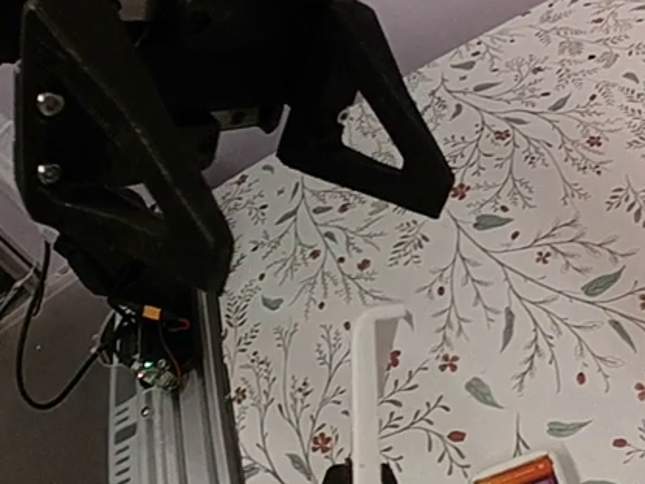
Q1. For the spot at pixel [428, 118] and the spot at pixel [255, 393], how much farther from the camera is the first?
A. 38 cm B. 22 cm C. 66 cm D. 13 cm
A1. D

Q2. Give the depth of the spot at pixel [402, 103] relative to the camera.
A. 16 cm B. 24 cm
A2. A

Q3. Depth of the spot at pixel [206, 2] from the viewer?
A. 26 cm B. 14 cm
A3. B

